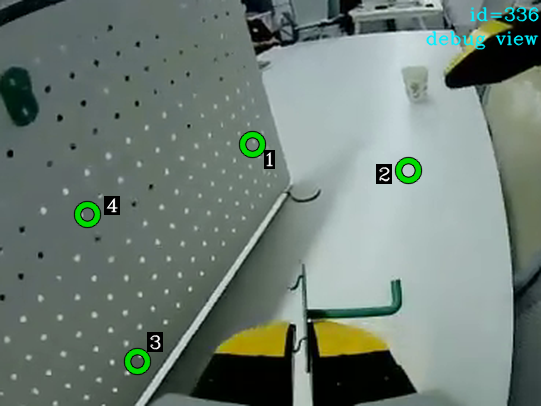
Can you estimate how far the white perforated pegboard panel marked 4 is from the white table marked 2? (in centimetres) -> 46.8 centimetres.
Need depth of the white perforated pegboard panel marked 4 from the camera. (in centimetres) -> 23.1 centimetres.
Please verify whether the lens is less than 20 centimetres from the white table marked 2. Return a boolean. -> False
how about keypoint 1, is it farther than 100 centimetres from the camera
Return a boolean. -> False
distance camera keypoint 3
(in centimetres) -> 27.9 centimetres.
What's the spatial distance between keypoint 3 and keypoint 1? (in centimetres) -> 31.8 centimetres.
